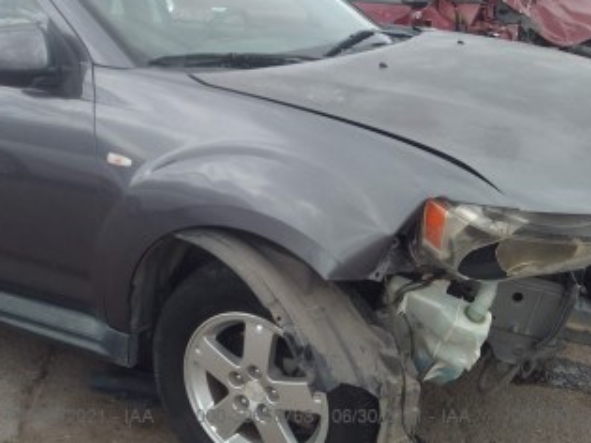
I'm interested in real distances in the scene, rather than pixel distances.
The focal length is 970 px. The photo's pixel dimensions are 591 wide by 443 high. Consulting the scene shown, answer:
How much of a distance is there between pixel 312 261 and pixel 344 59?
42.0 inches

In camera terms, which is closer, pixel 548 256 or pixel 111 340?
pixel 548 256

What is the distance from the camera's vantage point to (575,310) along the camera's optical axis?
3130 millimetres

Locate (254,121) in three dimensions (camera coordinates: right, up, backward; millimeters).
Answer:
(-121, 293, -2830)

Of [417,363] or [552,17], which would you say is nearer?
[417,363]

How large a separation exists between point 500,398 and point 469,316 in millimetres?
1120

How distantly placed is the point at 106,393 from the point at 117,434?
26 cm

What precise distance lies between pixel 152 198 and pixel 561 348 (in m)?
1.41

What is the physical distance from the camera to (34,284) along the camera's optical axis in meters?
3.35

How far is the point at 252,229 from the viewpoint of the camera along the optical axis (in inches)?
108

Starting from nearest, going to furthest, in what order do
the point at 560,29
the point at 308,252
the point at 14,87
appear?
the point at 308,252 → the point at 14,87 → the point at 560,29

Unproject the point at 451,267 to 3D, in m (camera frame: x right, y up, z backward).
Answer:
(0.40, -0.12, -2.58)

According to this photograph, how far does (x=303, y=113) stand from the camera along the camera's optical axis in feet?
9.28

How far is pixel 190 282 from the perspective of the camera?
299 cm

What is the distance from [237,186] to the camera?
2.76m

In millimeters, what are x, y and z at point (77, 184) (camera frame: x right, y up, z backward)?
(-705, 118, -3094)

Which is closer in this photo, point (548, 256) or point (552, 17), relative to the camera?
point (548, 256)

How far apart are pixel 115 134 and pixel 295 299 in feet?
2.64

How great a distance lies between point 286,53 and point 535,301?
1.20 metres

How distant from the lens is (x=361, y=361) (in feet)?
8.76

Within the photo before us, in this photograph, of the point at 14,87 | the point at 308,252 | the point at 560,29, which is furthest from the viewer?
the point at 560,29

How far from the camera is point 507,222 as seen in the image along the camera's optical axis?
2.58 metres

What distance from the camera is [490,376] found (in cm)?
324
